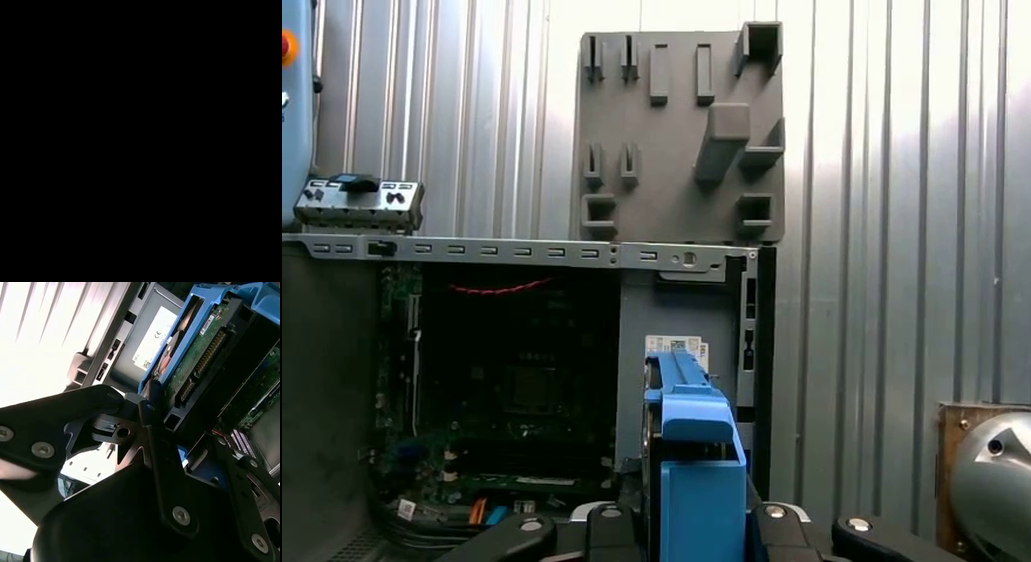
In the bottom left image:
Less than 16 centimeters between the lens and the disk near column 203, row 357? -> Yes.
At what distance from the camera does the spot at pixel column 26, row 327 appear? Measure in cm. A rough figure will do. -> Approx. 44 centimeters.
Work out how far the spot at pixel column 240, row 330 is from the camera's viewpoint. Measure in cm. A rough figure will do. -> Approx. 10 centimeters.
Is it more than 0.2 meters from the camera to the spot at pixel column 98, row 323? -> Yes.
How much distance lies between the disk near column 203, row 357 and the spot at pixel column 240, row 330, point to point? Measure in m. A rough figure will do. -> Approx. 0.02 meters.
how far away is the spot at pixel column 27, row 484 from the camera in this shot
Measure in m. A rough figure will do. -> Approx. 0.07 meters.
